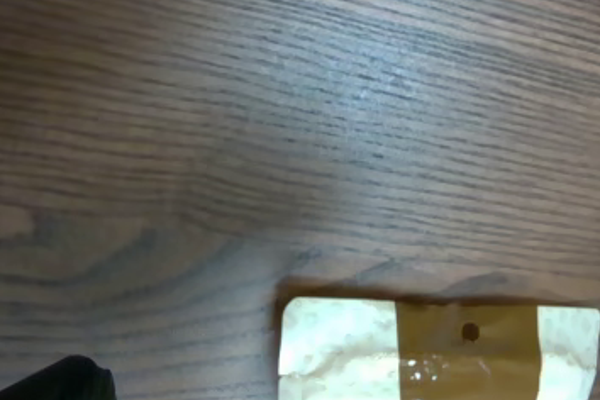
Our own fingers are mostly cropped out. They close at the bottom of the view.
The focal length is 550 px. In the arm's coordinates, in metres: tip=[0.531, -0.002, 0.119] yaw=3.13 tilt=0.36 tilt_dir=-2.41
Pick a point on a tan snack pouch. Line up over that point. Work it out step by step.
Tan snack pouch: at (434, 390)
Where the gripper would land: (283, 217)
Gap right in the image ~ 0.051 m
Gap up in the image ~ -0.061 m
Image right, in the arm's axes = (cos(yaw), sin(yaw)) = (cos(3.13), sin(3.13)) = (-1.000, 0.012)
Image up, in the arm's axes = (-sin(yaw), cos(yaw)) = (-0.012, -1.000)
Move = gap right * image right + gap up * image up = 0.051 * (-1.000, 0.012) + (-0.061) * (-0.012, -1.000) = (-0.050, 0.062) m
New position = tip + move = (0.531, -0.002) + (-0.050, 0.062) = (0.481, 0.060) m
Distance to move = sqrt((-0.050)**2 + 0.062**2) = 0.080 m
Lined up before moving (within 0.02 m)? 0.080 >= 0.02, so no
